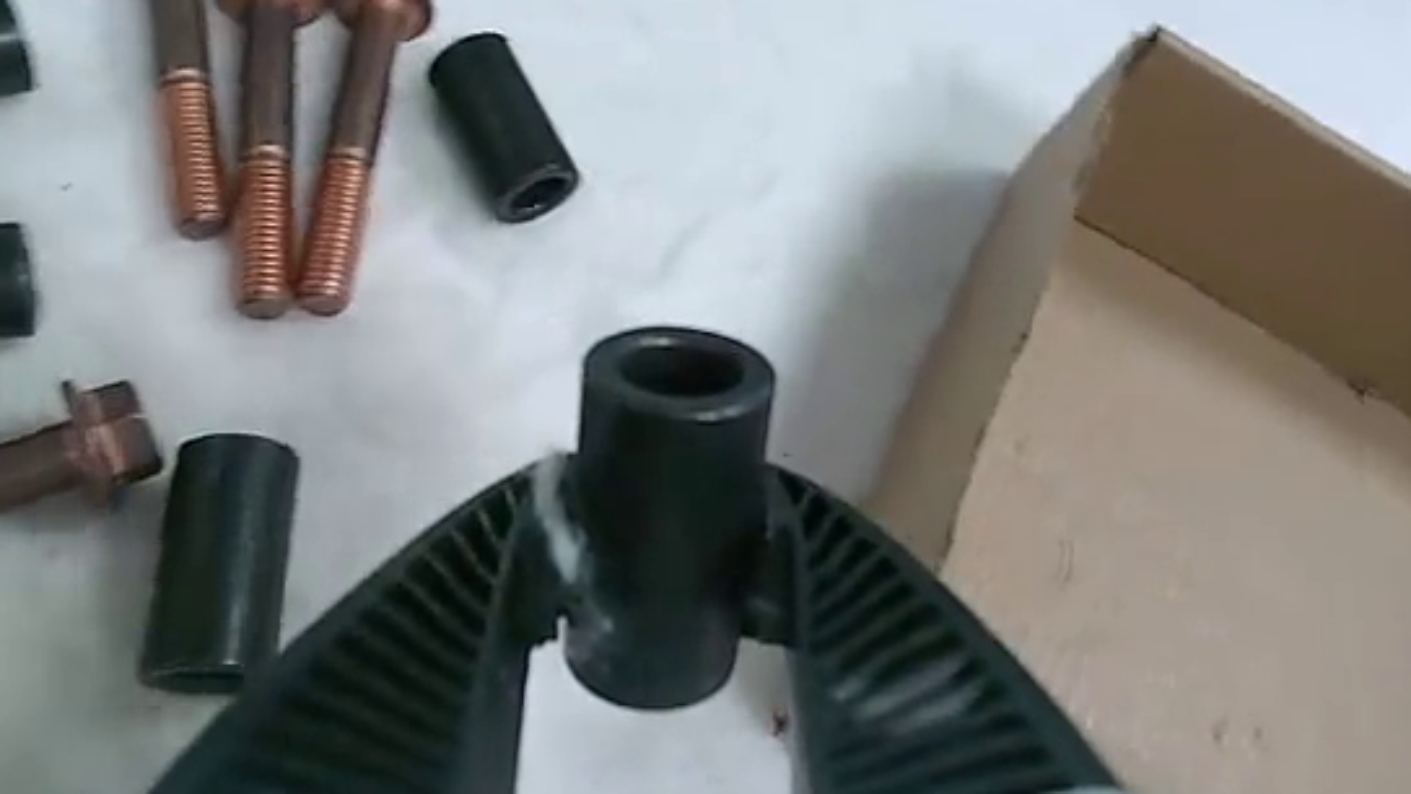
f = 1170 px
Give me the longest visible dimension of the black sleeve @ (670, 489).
I make the black sleeve @ (670, 489) about 4 centimetres.
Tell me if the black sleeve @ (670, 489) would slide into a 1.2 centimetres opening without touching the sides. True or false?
False
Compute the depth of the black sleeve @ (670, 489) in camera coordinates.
That's 12 centimetres.
